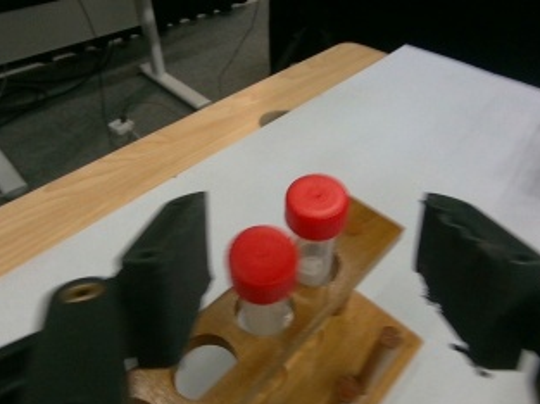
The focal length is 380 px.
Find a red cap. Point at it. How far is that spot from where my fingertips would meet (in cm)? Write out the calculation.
Where the fingertips would meet: at (311, 232), depth ≈ 11.4 cm
Red cap: at (263, 251), depth ≈ 10.4 cm
Forward = object depth - fingertip depth = 10.4 - 11.4 = -1.0 cm
Right of the fingertips ≈ -1.4 cm
Down from the fingertips ≈ 0.5 cm
Straight-line distance = √(forward² + right² + down²) = √((-1.0)² + (-1.4)² + 0.5²) = 1.8 cm
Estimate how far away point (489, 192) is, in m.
0.320
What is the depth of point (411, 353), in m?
0.205
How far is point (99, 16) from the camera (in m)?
1.435
